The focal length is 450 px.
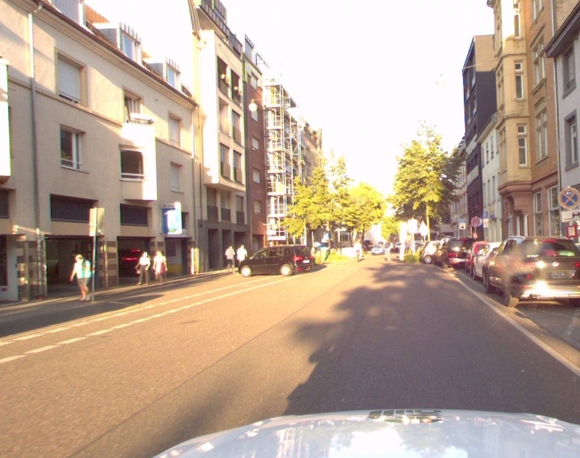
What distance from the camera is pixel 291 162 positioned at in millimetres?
47905

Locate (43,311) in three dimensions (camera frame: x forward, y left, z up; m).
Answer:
(15.41, 7.00, -2.44)

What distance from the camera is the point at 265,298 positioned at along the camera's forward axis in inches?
559

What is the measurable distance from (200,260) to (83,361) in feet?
75.9

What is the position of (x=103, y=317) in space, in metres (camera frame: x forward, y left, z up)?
(13.46, 4.75, -2.36)

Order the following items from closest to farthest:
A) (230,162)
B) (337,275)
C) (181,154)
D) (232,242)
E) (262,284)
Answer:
(262,284) < (337,275) < (181,154) < (230,162) < (232,242)

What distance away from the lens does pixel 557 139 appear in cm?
1769

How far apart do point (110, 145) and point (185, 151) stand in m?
6.83

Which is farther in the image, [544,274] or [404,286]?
[404,286]

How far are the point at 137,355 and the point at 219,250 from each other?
26.0 metres

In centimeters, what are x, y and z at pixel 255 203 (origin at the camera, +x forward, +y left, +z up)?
(4108, 260, 224)

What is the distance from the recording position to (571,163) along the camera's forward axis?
16.5 metres

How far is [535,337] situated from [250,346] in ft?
14.7

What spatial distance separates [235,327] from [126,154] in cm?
1977

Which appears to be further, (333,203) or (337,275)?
(333,203)

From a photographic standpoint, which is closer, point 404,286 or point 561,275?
point 561,275

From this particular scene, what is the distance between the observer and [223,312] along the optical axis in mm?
11787

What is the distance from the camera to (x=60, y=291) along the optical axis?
21880 mm

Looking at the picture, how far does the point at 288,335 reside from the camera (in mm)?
7761

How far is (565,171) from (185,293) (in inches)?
644

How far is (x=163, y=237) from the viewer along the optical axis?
26.3 meters

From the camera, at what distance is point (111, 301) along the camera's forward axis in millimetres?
17290

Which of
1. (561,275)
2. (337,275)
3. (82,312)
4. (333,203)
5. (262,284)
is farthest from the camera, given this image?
(333,203)
